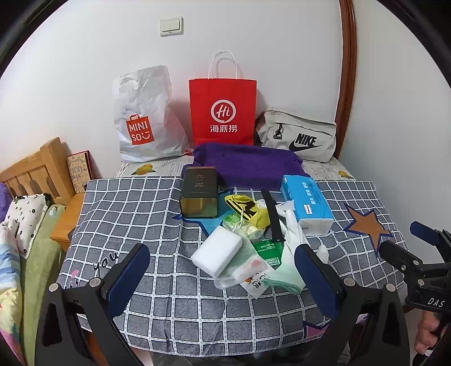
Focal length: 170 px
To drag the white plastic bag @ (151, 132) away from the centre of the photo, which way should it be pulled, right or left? Left
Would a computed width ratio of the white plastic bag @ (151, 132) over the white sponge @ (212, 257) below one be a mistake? Yes
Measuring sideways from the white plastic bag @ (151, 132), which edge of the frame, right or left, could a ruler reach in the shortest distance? Left
